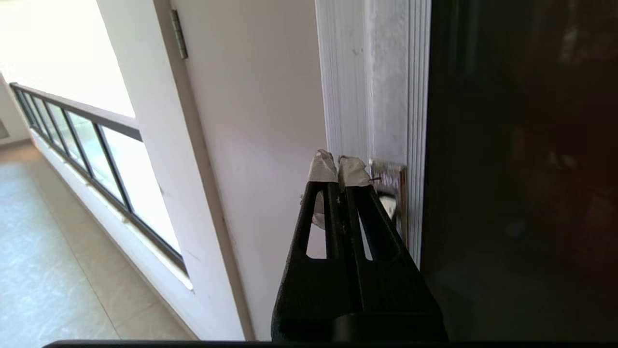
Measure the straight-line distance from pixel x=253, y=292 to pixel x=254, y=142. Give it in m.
0.518 m.
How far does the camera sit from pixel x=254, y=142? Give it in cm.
62.6 cm.
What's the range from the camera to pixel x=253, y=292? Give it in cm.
93.1 cm.
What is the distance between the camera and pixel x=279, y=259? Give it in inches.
29.3 in.
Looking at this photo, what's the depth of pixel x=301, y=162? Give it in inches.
21.7 in.
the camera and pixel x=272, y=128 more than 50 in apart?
No.
